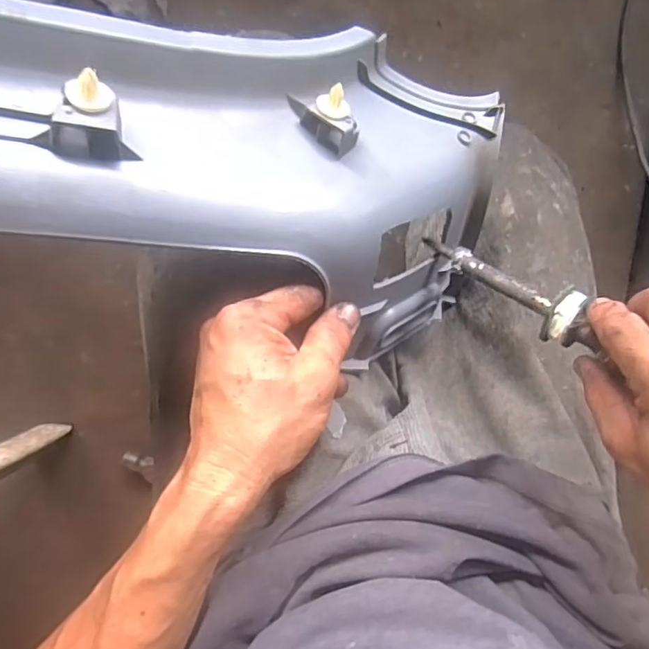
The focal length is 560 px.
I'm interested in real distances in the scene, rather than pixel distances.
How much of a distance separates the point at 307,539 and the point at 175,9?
510 millimetres

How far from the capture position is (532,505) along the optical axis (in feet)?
1.142

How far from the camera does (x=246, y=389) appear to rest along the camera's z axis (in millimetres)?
274

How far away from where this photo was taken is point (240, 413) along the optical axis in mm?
273

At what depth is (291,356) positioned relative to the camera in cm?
29.4

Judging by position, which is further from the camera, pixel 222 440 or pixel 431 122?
pixel 431 122

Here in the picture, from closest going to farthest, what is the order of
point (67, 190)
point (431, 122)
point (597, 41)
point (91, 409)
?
point (67, 190)
point (431, 122)
point (597, 41)
point (91, 409)

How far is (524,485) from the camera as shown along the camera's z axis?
0.347m

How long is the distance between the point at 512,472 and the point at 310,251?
19.4 cm

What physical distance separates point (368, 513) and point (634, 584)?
0.187 metres

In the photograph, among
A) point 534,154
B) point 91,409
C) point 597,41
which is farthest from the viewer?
point 91,409

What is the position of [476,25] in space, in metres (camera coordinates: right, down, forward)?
(0.156, -0.303, 0.541)

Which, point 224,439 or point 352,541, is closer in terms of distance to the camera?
point 224,439

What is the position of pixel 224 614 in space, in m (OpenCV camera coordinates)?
(-0.051, 0.156, 0.315)

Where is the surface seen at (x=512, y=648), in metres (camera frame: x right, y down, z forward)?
(0.096, 0.162, 0.275)

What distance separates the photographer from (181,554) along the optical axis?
10.46 inches

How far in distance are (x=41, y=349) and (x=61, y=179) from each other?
43.9 centimetres

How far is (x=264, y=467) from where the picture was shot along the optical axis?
10.81 inches

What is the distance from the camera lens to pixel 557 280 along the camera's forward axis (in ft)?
1.323

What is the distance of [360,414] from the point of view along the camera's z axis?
0.380m

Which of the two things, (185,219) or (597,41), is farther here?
(597,41)

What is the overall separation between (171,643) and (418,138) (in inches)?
12.09

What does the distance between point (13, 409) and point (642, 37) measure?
77.7 centimetres
